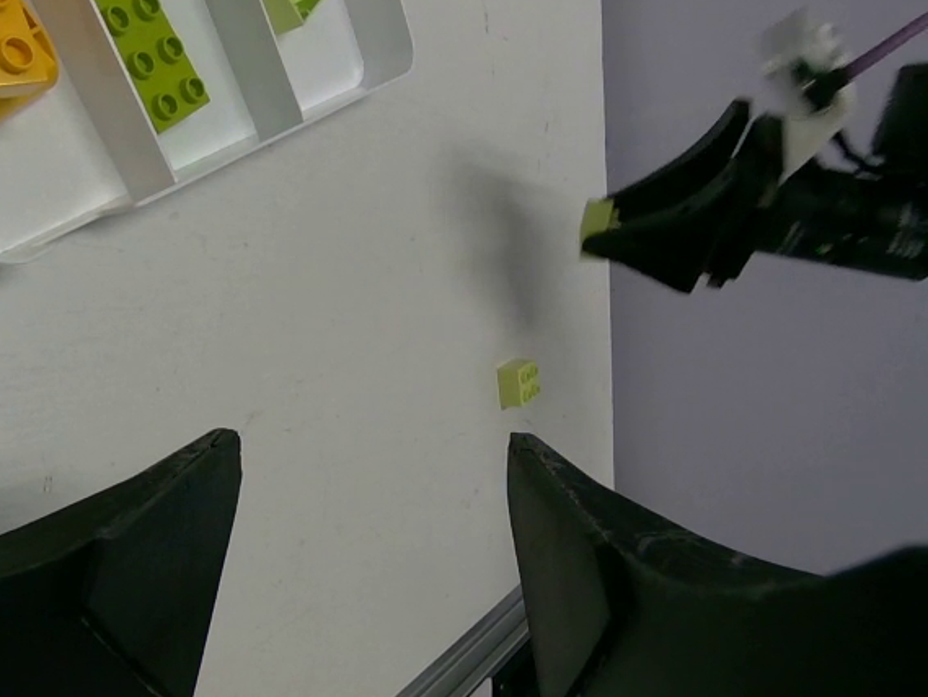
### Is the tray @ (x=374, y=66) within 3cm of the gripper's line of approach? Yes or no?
No

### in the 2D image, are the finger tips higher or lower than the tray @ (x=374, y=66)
The finger tips are lower in the 2D image.

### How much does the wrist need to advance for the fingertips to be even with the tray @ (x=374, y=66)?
11.4in ahead.

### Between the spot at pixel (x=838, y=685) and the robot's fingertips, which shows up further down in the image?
The spot at pixel (x=838, y=685) is further down in the image.

